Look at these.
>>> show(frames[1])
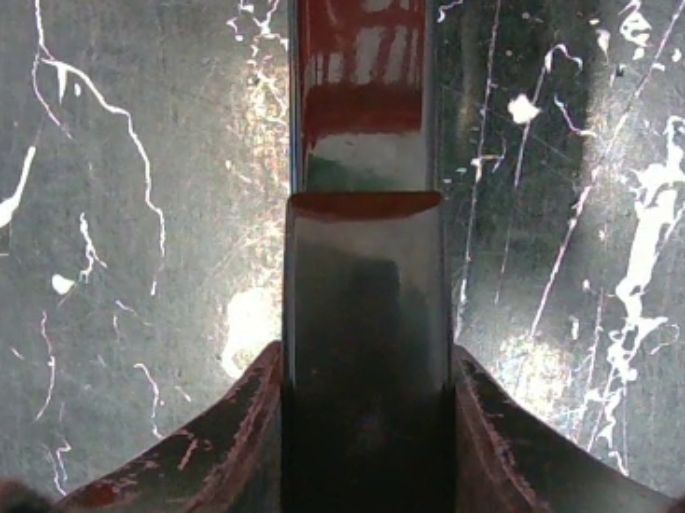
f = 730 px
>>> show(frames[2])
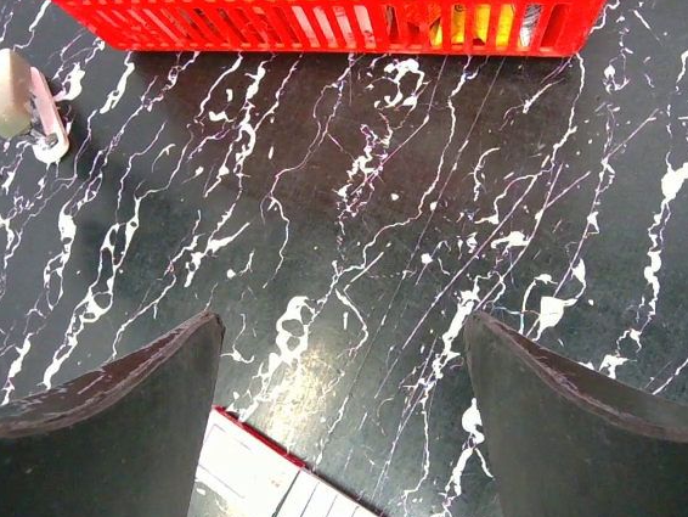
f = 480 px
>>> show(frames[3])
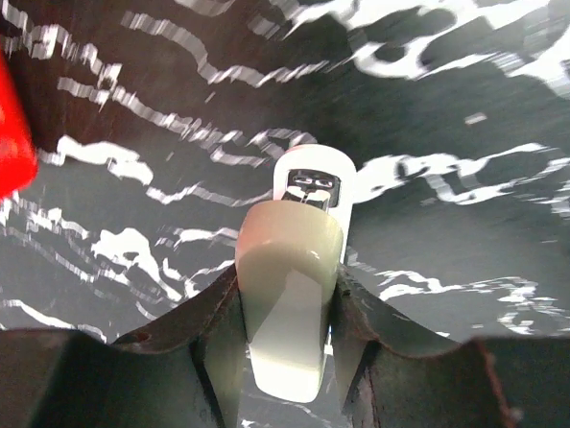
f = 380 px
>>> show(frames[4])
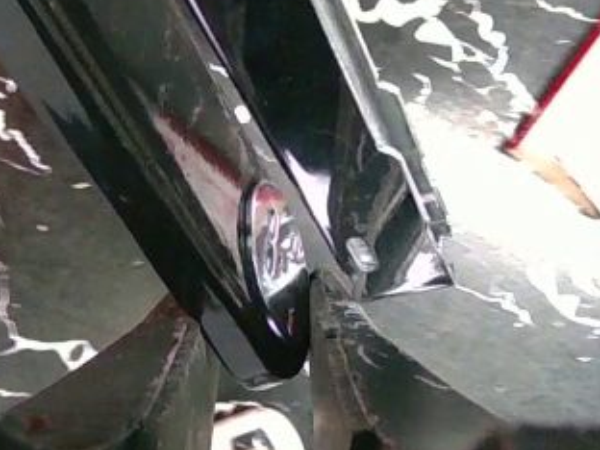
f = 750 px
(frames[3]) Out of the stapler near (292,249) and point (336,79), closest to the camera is the stapler near (292,249).
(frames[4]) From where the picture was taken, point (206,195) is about 11 centimetres away.
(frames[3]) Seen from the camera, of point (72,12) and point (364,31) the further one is point (72,12).
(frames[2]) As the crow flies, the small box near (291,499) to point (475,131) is 26 centimetres.
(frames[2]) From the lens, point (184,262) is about 35 centimetres away.
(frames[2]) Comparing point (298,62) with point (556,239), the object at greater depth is point (298,62).
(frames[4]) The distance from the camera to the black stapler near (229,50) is 11 centimetres.
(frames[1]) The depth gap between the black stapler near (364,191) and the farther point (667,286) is 5 centimetres.
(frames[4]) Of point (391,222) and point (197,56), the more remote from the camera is point (391,222).
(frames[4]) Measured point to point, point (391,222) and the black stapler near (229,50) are 5 centimetres apart.
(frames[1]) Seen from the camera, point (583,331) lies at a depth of 18 centimetres.
